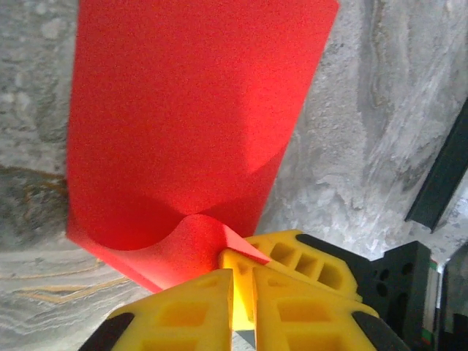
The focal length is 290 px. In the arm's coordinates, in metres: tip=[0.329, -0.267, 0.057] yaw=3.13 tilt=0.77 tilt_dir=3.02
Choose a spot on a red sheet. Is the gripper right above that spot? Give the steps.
Red sheet: at (189, 93)
Spot straight below the gripper: (174, 226)
Offset right in the image: about 0.012 m
Offset up in the image: about 0.052 m
Image right, in the arm's axes = (cos(yaw), sin(yaw)) = (cos(3.13), sin(3.13)) = (-1.000, 0.012)
Image up, in the arm's axes = (-sin(yaw), cos(yaw)) = (-0.012, -1.000)
Move = offset right * image right + offset up * image up = 0.012 * (-1.000, 0.012) + 0.052 * (-0.012, -1.000) = (-0.013, -0.052) m
Target = tip + move = (0.329, -0.267) + (-0.013, -0.052) = (0.316, -0.319) m
Distance to move = sqrt((-0.013)^2 + (-0.052)^2) = 0.054 m
Lined up (within 0.02 m)? 0.054 >= 0.02, so no
